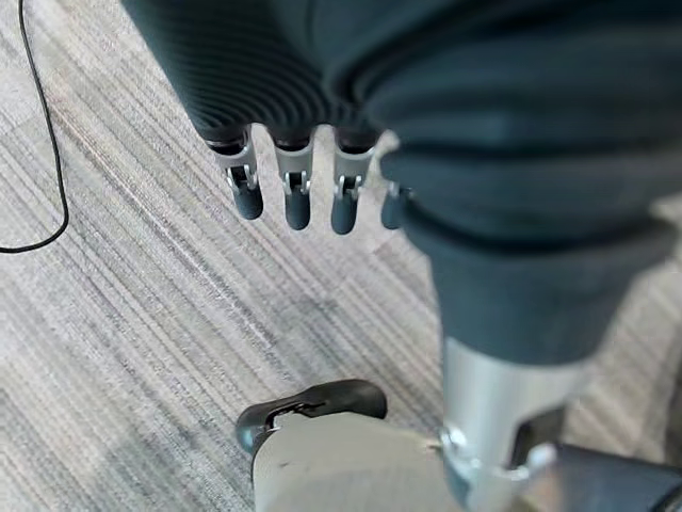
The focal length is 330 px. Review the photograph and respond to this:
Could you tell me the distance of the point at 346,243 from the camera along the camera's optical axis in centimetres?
43.2

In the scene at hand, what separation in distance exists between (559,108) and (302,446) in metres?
0.214

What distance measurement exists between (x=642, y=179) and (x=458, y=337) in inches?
1.47

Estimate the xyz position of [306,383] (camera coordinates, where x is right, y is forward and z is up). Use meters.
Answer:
(-0.051, 0.398, -0.129)

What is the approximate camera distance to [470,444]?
3.12 inches

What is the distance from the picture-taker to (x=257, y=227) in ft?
1.398

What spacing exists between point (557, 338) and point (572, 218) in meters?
0.023

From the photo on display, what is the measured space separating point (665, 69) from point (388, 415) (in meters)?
0.411

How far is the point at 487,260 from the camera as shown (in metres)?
0.052

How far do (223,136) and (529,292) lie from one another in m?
0.104

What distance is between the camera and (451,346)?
70 millimetres

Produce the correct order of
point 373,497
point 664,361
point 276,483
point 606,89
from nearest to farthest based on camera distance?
point 606,89 < point 373,497 < point 276,483 < point 664,361

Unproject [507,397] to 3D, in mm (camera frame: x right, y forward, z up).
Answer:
(32, 68, -25)

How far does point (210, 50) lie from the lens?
6.4 centimetres

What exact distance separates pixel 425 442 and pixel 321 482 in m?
0.050

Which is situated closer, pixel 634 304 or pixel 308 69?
pixel 308 69

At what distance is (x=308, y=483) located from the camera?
151 mm

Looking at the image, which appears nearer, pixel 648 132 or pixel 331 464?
pixel 648 132

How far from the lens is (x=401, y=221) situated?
6.8cm

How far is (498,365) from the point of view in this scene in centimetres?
6.4

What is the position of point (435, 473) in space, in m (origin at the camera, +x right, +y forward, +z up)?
(0.034, 0.131, -0.077)

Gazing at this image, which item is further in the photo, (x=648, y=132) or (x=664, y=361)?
(x=664, y=361)

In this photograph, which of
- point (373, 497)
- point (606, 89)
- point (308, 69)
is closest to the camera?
point (606, 89)
